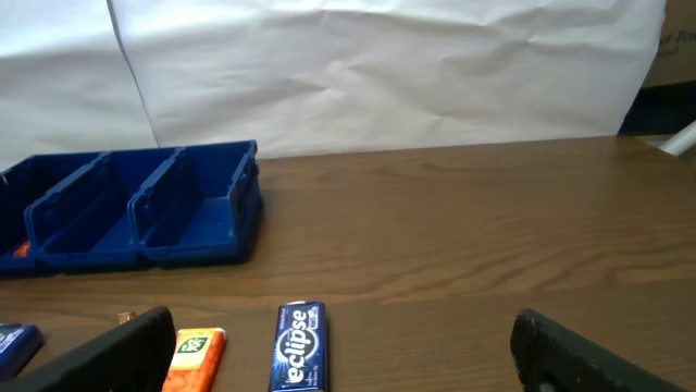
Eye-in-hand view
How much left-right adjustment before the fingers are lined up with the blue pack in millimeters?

left by 37 millimeters

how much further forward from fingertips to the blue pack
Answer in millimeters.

approx. 104 millimeters

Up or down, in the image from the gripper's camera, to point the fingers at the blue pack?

down

